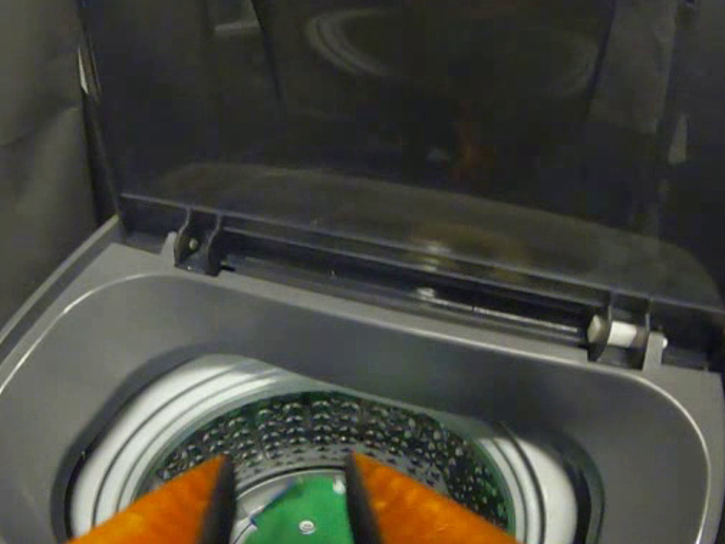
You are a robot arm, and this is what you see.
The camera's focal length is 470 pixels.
Tell me the distance from the viewpoint to pixel (x=330, y=207). -> 25.3 cm
Estimate the camera's range to pixel (x=284, y=326). -> 25.7 cm
What's the distance to pixel (x=157, y=300) from the camera position? -> 26.3 cm
Please estimate how far pixel (x=157, y=300) lies from pixel (x=284, y=326). -> 8.2 cm
Checking: how far is pixel (x=307, y=359) from pixel (x=330, y=207)? -> 9.9 cm
In this photo, does pixel (x=280, y=238) lie less than 62 cm from the point the shot was taken from? -> yep
So how far away from us is pixel (x=273, y=338) in this picture? -> 26.2 cm
